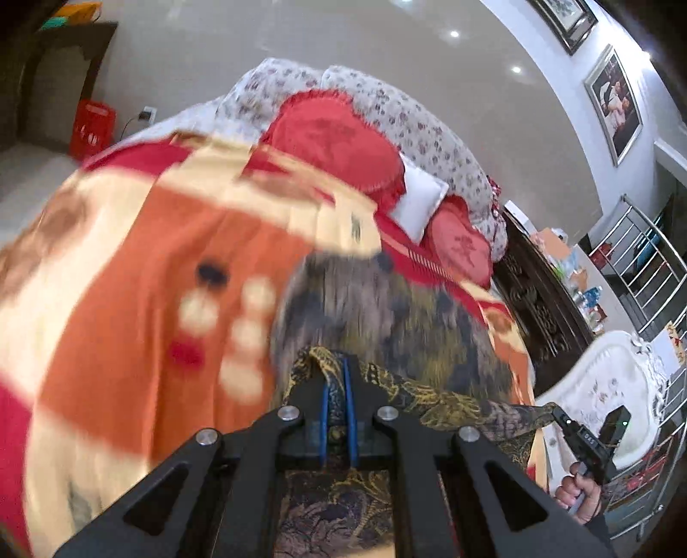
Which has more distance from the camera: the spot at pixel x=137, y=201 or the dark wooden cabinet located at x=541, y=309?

dark wooden cabinet located at x=541, y=309

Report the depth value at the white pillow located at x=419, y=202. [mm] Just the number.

781

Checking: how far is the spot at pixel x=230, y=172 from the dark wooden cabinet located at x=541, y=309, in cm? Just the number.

137.2

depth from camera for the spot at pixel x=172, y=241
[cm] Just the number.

20.6

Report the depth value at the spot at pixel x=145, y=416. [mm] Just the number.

128

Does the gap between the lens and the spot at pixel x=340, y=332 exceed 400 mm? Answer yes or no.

no

